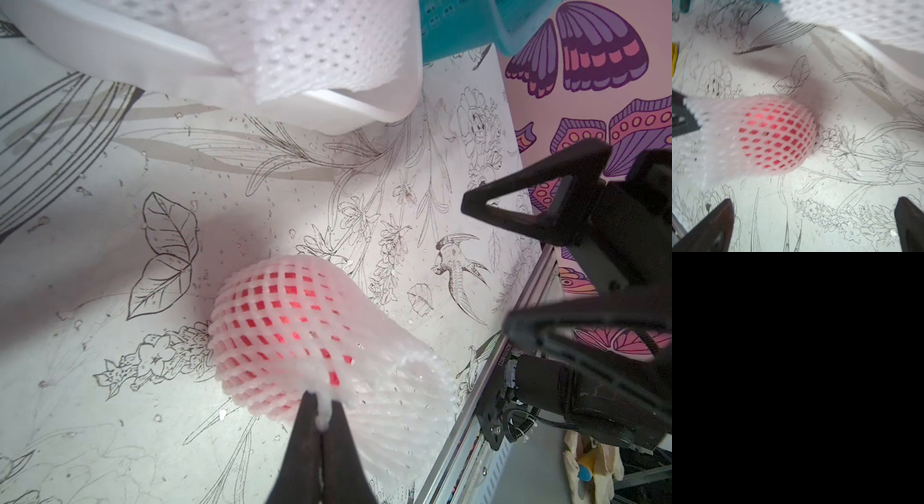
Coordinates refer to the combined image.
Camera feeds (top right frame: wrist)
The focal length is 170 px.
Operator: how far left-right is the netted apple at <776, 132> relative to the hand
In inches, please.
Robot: left 1.4 inches
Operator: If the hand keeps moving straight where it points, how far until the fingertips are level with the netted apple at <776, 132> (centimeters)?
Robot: 7.5 centimeters
